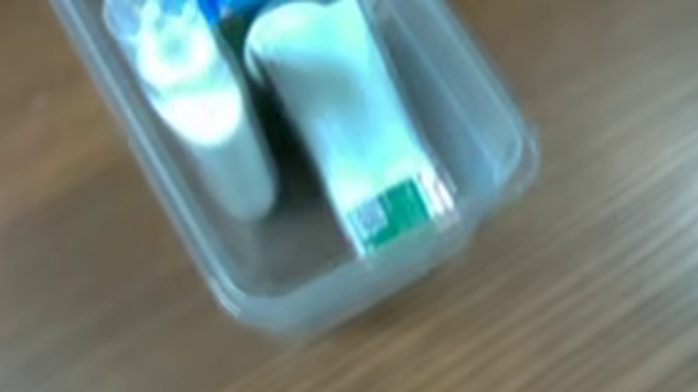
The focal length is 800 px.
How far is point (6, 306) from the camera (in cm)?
35.9
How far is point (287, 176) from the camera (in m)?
0.393
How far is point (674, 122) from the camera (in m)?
0.425
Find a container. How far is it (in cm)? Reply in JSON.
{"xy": [265, 250], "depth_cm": 38.0}
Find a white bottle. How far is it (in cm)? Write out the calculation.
Position in the image: (193, 87)
Opposite edges: (158, 113), (235, 73)
Apparent size = sqrt((235 - 158)^2 + (113 - 73)^2) = 87 px
Actual size ≈ 3.1 cm
Depth = focal length * actual size / apparent size = 800 * 3.1 / 87 = 28.5 cm
